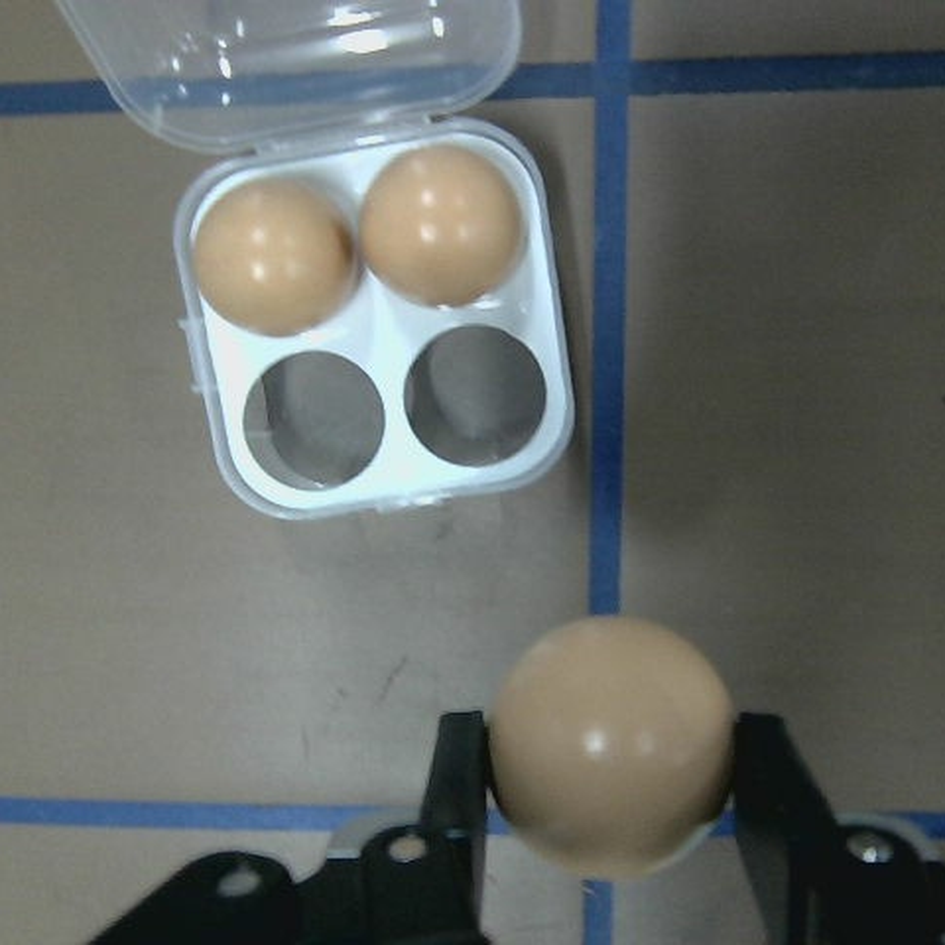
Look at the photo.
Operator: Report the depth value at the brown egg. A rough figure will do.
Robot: 131 mm
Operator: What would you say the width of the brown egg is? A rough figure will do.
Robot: 37 mm
